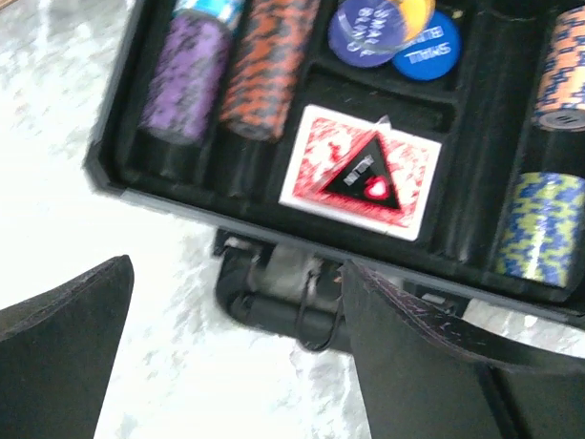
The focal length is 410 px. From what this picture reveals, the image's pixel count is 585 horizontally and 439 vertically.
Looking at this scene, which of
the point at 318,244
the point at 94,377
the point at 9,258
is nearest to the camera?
the point at 94,377

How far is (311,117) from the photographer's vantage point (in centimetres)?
26.4

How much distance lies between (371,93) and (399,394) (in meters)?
0.230

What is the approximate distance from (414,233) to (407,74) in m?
0.107

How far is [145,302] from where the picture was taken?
0.271m

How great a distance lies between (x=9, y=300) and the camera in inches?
10.17

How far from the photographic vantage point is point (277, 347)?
283 millimetres

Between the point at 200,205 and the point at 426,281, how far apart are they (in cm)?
13.8

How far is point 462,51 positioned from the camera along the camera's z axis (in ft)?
0.938

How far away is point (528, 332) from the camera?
0.309 m

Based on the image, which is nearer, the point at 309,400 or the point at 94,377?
the point at 94,377

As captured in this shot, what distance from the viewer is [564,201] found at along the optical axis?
263 mm

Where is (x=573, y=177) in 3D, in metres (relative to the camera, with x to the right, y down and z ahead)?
(0.168, -0.025, 0.264)

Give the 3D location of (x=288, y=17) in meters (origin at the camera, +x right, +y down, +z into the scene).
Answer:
(-0.003, -0.119, 0.244)

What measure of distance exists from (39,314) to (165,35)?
20.5cm

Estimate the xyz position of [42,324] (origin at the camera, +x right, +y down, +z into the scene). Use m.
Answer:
(-0.052, 0.022, 0.081)

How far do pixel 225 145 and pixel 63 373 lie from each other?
0.629 feet

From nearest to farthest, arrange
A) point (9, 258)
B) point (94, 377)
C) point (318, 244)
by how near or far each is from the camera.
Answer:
point (94, 377), point (318, 244), point (9, 258)

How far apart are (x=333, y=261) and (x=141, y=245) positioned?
5.07 inches

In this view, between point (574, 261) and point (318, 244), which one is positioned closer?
point (318, 244)

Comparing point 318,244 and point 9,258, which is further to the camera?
point 9,258

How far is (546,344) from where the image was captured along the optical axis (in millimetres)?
310

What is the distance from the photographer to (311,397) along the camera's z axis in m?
0.286
